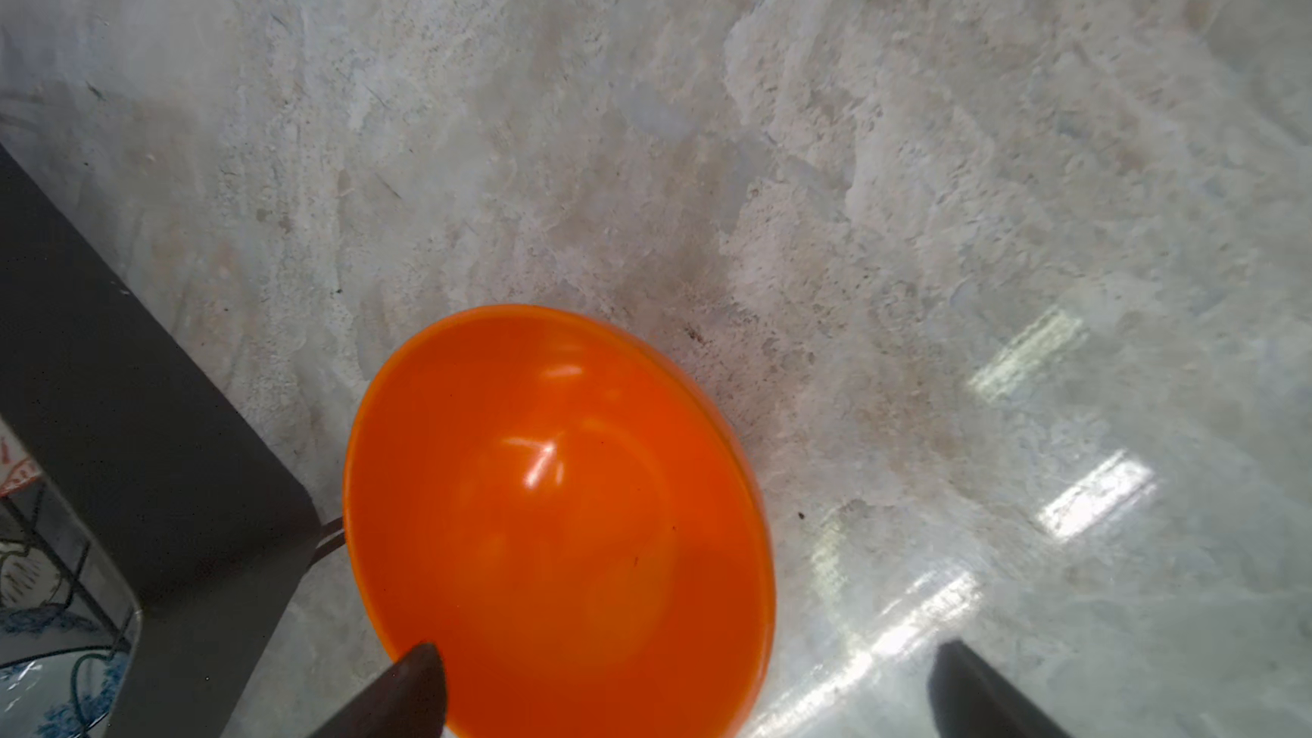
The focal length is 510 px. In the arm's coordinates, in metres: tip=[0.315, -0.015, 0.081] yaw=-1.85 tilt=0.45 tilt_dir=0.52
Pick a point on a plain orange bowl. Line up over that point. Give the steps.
Plain orange bowl: at (557, 527)
Going straight down, the gripper lands at: (754, 518)
Gap right in the image: about -0.057 m
Gap up in the image: about -0.002 m
Image right, in the arm's axes = (cos(yaw), sin(yaw)) = (cos(-1.85), sin(-1.85)) = (-0.276, -0.961)
Image up, in the arm's axes = (-sin(yaw), cos(yaw)) = (0.961, -0.276)
Move = gap right * image right + gap up * image up = -0.057 * (-0.276, -0.961) + (-0.002) * (0.961, -0.276) = (0.014, 0.055) m
Goal = tip + move = (0.315, -0.015) + (0.014, 0.055) = (0.329, 0.040) m
Distance to move = sqrt(0.014^2 + 0.055^2) = 0.057 m
Lined up before the move (within 0.02 m)? 0.057 >= 0.02, so no
